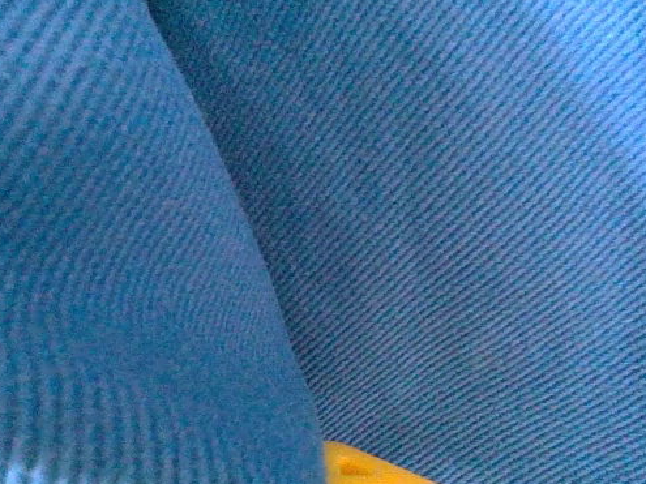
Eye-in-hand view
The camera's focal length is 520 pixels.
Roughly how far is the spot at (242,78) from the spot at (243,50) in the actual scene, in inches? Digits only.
0.2

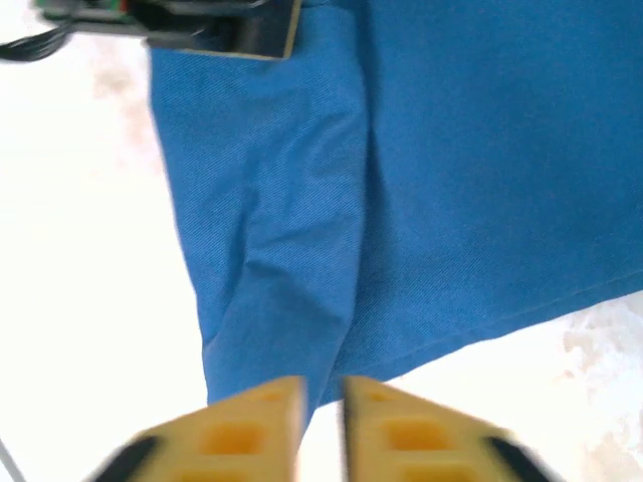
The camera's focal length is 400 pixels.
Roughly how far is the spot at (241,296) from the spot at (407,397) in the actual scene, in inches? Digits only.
6.3

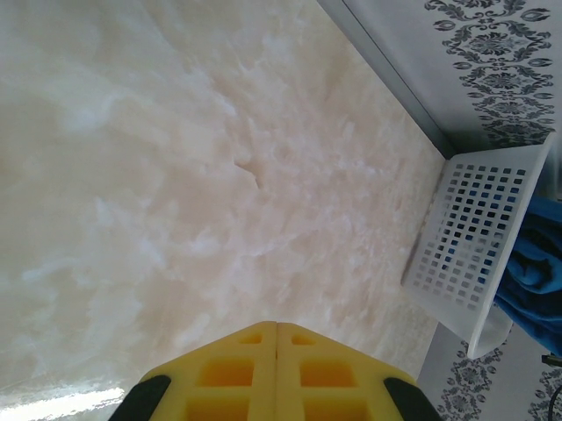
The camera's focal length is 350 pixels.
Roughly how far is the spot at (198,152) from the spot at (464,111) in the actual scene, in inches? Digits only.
13.2

